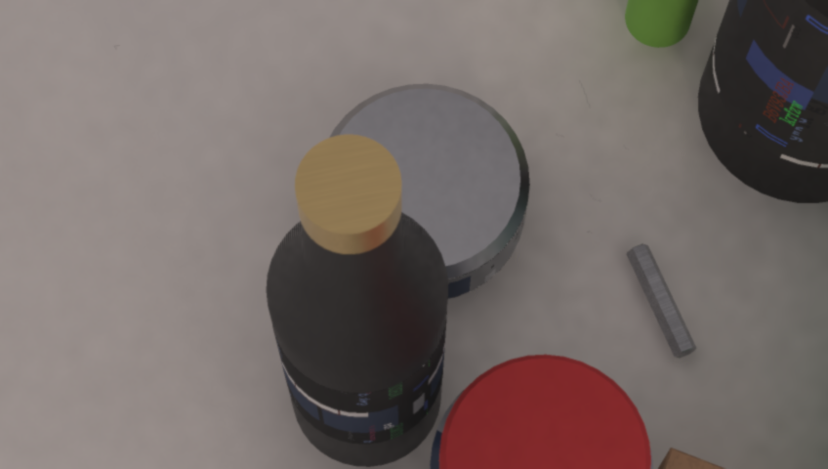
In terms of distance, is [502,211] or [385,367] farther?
[502,211]

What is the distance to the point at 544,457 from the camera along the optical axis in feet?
1.939

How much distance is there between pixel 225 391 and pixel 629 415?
0.192 metres

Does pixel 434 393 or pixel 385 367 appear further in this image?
pixel 434 393

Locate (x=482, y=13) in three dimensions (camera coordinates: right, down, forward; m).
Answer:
(0.030, -0.096, 0.776)

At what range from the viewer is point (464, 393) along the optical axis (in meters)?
0.600

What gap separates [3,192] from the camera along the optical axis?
747mm

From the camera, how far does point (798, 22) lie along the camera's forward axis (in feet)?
2.032

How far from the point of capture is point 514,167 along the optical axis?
2.343ft

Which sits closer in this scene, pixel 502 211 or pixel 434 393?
pixel 434 393

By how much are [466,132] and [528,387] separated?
0.152 metres

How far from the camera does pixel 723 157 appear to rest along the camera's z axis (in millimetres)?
748

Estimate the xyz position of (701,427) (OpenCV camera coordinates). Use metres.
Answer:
(0.115, 0.077, 0.714)

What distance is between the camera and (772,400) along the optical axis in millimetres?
718

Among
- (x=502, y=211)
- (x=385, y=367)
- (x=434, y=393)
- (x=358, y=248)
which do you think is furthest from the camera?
(x=502, y=211)

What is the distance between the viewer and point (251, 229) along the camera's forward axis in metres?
0.742

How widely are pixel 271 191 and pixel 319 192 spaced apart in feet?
0.820

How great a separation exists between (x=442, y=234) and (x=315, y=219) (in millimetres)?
210

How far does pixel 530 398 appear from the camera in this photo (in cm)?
59.8

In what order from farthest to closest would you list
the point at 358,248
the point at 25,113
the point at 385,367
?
the point at 25,113 > the point at 385,367 > the point at 358,248

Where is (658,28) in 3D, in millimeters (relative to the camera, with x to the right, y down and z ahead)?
(103, -87, 754)

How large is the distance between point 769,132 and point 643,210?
2.80 inches

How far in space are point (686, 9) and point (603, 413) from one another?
0.216m
